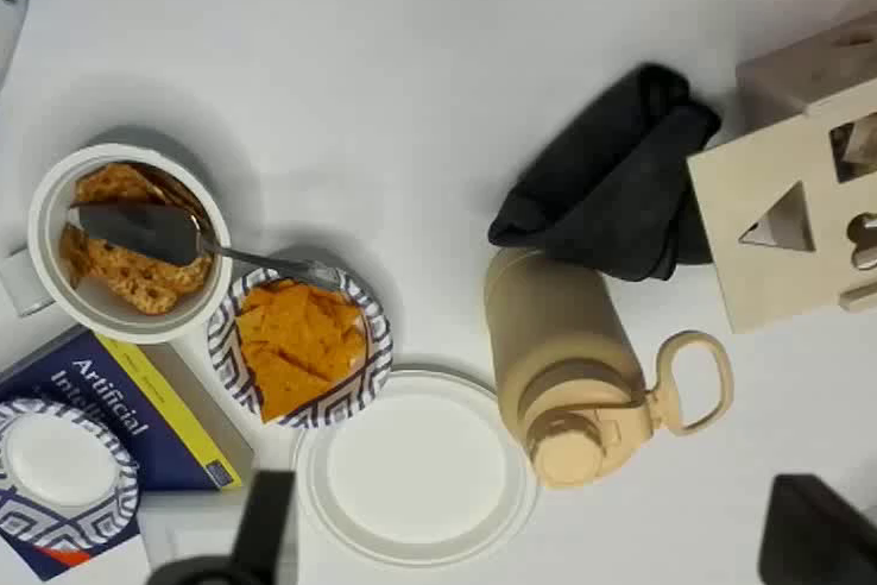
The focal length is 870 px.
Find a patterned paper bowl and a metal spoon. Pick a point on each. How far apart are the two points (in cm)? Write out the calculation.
Patterned paper bowl: pixel (347, 398), depth ≈ 73.8 cm
Metal spoon: pixel (151, 230), depth ≈ 66.2 cm
Difference in the image plane ≈ 19.5 cm
Depth difference = 73.8 - 66.2 = 7.6 cm
Distance = √(difference in the image plane² + depth difference²) = √(19.5² + 7.6²) = 20.9 cm
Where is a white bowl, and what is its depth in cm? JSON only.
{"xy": [99, 309], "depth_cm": 68.6}
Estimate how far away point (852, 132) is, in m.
0.537
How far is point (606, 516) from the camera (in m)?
0.812
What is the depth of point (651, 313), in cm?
70.6
